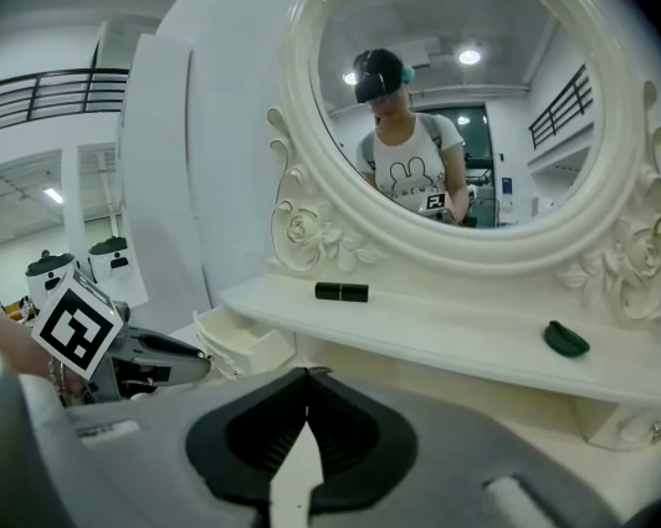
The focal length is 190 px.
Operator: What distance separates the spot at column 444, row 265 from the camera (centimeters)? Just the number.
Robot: 21.1
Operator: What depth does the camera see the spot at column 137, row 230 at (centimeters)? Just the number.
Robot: 44.4
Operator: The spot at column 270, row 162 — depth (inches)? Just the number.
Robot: 14.6
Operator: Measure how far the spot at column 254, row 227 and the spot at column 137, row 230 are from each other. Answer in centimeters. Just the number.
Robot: 46.2
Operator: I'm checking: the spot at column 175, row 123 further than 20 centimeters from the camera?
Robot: Yes
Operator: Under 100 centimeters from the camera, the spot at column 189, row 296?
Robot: Yes
